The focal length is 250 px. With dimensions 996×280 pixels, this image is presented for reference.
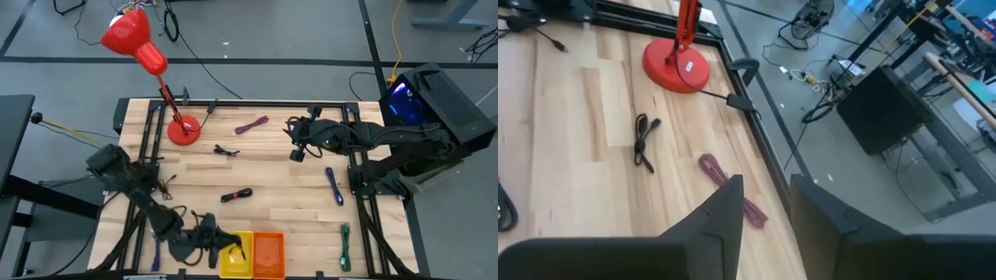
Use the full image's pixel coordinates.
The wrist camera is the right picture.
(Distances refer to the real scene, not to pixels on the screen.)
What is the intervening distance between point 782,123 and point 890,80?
1.01 metres

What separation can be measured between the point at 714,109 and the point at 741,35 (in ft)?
7.46

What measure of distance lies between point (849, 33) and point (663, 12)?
13.723ft

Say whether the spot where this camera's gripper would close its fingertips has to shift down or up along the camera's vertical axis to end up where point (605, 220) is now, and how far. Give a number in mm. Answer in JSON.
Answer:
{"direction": "down", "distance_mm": 89}

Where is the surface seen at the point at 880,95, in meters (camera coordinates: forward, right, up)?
(2.222, 1.201, 0.414)

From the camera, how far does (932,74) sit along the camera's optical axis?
2584 mm

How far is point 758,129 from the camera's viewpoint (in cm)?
56.6

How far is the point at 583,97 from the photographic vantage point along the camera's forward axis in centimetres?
43.2

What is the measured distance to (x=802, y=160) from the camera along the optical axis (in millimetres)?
1934

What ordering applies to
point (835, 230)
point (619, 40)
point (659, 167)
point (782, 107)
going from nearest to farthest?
point (835, 230) < point (659, 167) < point (619, 40) < point (782, 107)

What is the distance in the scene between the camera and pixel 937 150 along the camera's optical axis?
262.5 cm

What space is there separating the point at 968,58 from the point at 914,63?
1.501 feet

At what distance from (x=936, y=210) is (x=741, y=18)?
276.4cm

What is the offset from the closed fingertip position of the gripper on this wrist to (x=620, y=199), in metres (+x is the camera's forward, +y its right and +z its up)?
(0.258, -0.192, -0.066)

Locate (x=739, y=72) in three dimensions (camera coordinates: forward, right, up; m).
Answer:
(0.685, -0.014, 0.188)

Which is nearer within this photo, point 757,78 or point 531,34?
point 531,34

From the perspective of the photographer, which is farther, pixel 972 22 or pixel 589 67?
pixel 972 22

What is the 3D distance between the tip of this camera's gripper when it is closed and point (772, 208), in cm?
39.3

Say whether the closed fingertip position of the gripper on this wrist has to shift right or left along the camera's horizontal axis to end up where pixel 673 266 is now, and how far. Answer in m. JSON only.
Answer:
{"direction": "left", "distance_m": 0.021}

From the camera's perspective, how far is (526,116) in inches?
14.65

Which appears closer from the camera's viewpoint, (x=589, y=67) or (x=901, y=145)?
(x=589, y=67)

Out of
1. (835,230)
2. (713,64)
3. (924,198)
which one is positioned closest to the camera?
(835,230)

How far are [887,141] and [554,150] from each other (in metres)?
2.45

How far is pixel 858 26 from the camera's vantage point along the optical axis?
4.48 metres

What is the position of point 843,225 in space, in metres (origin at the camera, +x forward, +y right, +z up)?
(0.064, 0.025, -0.021)

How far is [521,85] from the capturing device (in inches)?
15.50

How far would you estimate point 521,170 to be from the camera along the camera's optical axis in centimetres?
33.1
